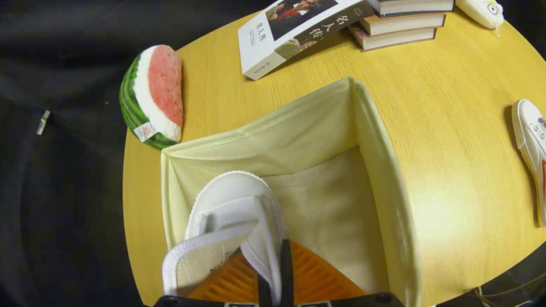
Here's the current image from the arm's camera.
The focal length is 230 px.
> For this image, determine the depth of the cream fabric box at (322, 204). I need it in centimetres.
30.1 cm.
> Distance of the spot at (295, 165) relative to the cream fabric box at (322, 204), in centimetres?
7.4 cm.
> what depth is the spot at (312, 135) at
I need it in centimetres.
23.2 cm.
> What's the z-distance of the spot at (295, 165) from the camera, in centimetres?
30.3 cm.
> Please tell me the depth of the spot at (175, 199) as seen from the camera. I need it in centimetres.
21.5 cm.
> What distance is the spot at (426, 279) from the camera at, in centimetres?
21.2 cm.
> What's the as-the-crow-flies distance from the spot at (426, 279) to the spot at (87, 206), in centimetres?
89.9 cm.
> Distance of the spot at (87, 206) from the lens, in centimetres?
54.3 cm.
